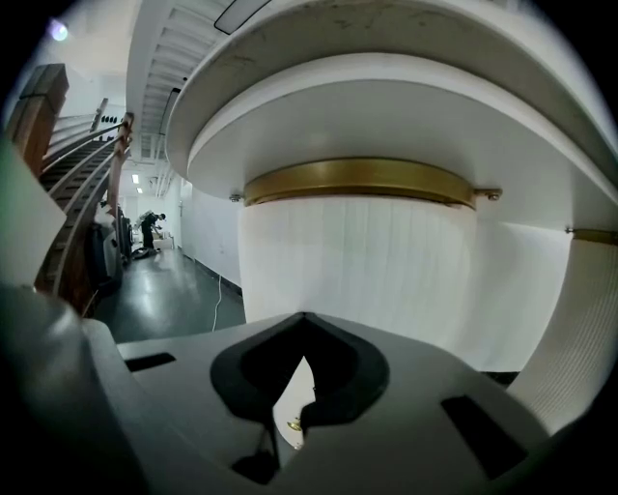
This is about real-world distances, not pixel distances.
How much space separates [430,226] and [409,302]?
65 millimetres

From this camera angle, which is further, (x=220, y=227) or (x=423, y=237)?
(x=220, y=227)

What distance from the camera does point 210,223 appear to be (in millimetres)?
1603

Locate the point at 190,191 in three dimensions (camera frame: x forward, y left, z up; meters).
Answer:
(2.143, 2.122, 0.933)

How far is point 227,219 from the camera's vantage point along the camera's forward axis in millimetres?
1332

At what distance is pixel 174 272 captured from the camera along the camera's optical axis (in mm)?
1759

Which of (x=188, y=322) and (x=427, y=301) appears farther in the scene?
(x=188, y=322)

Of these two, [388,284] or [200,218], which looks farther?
[200,218]

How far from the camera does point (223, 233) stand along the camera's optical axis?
4.633 feet

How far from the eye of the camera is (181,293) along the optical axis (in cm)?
124.1

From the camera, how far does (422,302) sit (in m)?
0.102

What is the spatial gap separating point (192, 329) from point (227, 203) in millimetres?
1141

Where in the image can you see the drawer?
(357, 262)

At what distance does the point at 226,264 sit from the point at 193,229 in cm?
134.0

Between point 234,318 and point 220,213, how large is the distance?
3.511ft

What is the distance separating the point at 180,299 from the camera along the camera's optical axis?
3.715 feet

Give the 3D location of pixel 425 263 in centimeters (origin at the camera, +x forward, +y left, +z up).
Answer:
(10.0, -9.6, -1.6)

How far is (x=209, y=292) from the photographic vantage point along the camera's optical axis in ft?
4.401
